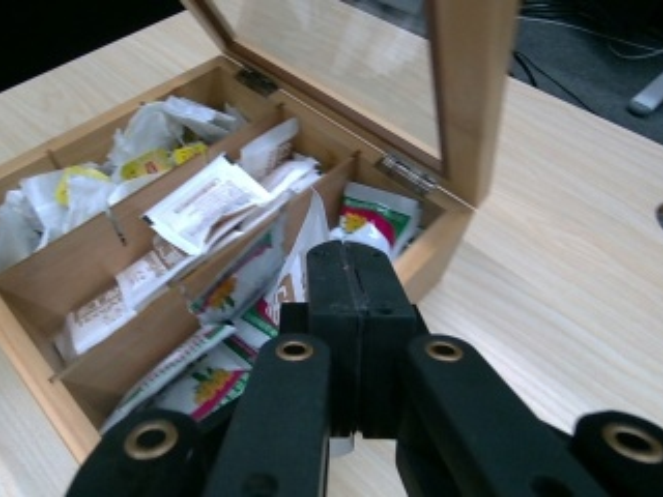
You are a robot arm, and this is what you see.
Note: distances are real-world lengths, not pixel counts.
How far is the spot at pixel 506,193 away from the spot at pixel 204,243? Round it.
26 cm
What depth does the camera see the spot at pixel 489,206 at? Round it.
37 cm
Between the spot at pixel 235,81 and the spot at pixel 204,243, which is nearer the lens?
the spot at pixel 204,243
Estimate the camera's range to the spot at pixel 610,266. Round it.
35 cm
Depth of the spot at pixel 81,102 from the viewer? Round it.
42 cm
